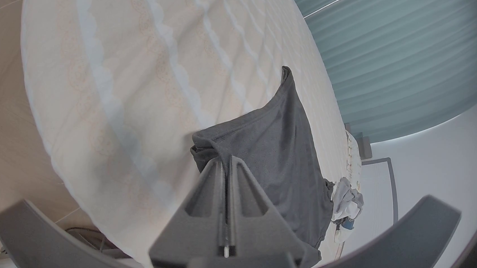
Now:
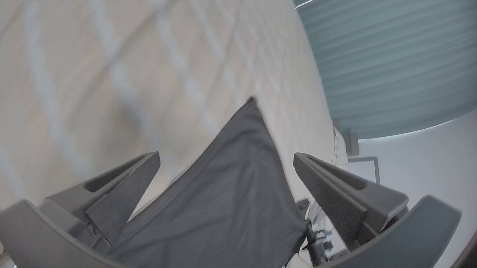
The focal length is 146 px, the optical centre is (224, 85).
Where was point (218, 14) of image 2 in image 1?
[255, 7]
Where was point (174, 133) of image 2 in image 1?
[242, 73]
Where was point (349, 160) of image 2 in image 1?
[363, 163]
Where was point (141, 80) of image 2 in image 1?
[220, 32]
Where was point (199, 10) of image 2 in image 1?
[244, 1]
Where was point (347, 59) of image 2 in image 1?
[354, 63]
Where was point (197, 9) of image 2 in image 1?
[243, 1]
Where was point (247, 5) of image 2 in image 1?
[271, 6]
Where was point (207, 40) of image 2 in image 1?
[252, 22]
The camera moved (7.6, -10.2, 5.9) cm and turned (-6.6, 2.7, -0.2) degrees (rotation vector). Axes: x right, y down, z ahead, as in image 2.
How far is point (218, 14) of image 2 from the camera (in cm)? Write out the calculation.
In image 1: (255, 7)
Lens distortion: too large to triangulate
Depth ≈ 26.5 cm
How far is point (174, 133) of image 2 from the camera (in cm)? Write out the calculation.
In image 1: (242, 73)
Lens distortion: small
Corrected for the turn = (242, 73) rotated by (6.6, -2.7, 0.2) degrees = (235, 56)
Shift in y = 56 - 133 = -77 px
Pixels from centre = 56 - 85 = -29 px
Depth = (focal length × move down - pixels from centre × move ahead) / shift = (146 × (-10.2) - (-29) × 5.9) / (-77) = (-1489.2 - (-171.1)) / (-77) = -1318.1 / (-77) = 17.1 cm
